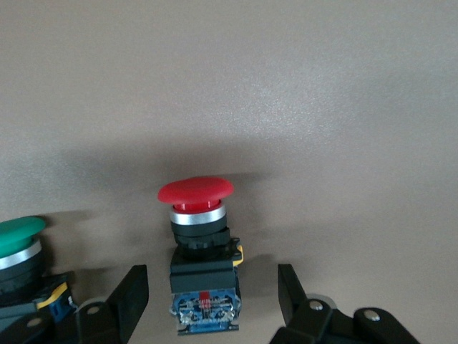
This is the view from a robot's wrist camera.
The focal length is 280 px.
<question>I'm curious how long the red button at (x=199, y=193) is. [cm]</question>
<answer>3.7</answer>
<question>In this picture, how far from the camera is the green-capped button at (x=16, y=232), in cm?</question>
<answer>14.3</answer>
